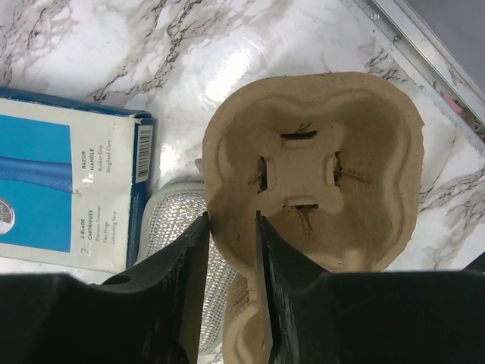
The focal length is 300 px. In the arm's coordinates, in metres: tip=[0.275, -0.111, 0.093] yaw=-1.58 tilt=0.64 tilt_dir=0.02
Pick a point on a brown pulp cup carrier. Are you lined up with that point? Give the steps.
Brown pulp cup carrier: pixel (319, 152)
Going straight down, the gripper lands at: (233, 216)
Gap right in the image ≈ 0.053 m
Gap up in the image ≈ 0.029 m
Image right, in the arm's axes = (cos(yaw), sin(yaw)) = (cos(-1.58), sin(-1.58)) = (-0.009, -1.000)
Image up, in the arm's axes = (-sin(yaw), cos(yaw)) = (1.000, -0.009)
Move = gap right · image right + gap up · image up = 0.053 · (-0.009, -1.000) + 0.029 · (1.000, -0.009) = (0.029, -0.053) m
New position = tip + move = (0.275, -0.111) + (0.029, -0.053) = (0.304, -0.164) m
Distance to move = √(0.029² + (-0.053)²) = 0.060 m
Lined up (within 0.02 m)? 0.060 ≥ 0.02, so no
